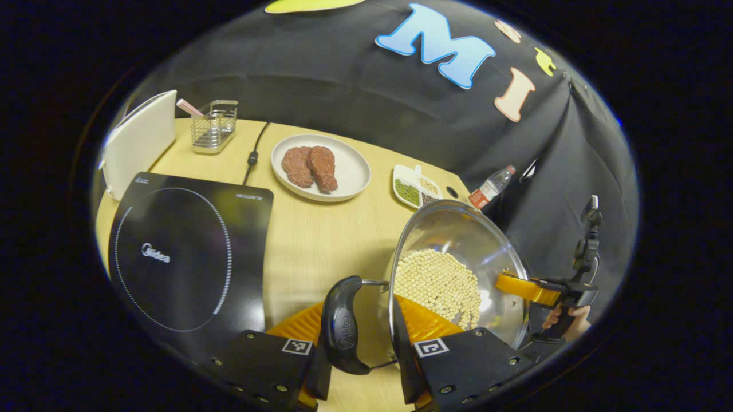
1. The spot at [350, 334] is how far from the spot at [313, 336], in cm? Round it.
roughly 2 centimetres
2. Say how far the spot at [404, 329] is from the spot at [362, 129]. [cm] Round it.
roughly 46 centimetres
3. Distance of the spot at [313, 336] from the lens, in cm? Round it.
roughly 8 centimetres
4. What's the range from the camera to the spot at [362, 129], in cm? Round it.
roughly 42 centimetres
